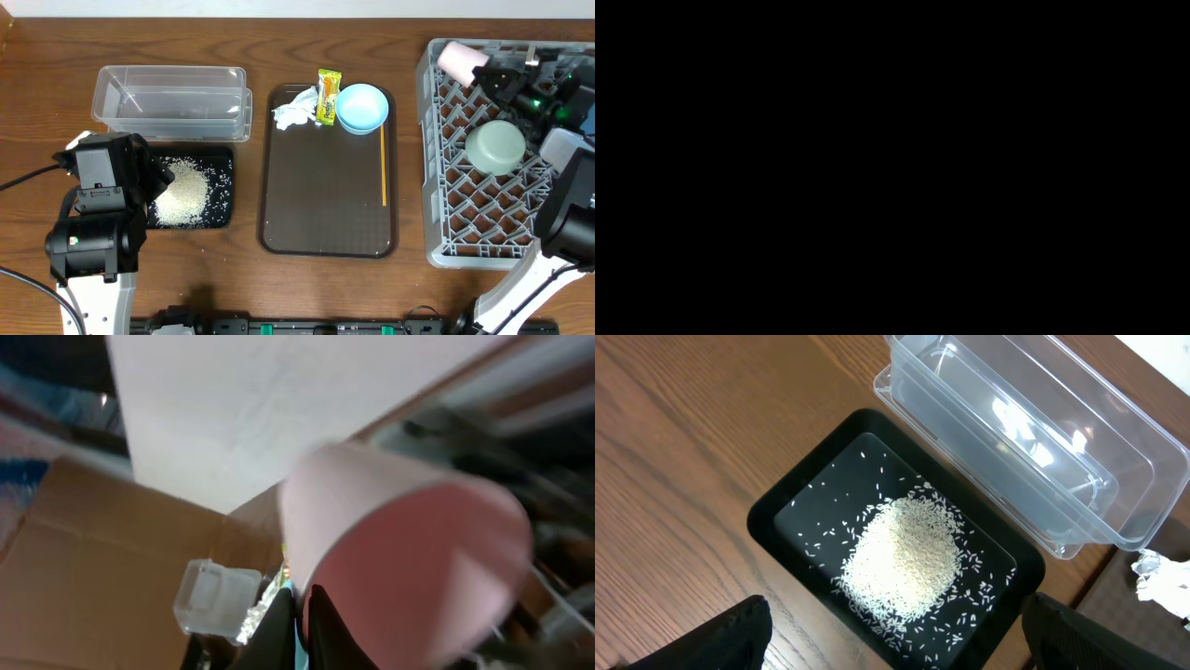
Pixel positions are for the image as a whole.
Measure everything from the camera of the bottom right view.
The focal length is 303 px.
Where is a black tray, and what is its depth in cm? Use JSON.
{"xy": [781, 512], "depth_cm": 33.3}
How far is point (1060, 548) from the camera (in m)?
0.364
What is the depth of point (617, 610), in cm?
29.5
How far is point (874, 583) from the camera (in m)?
0.328
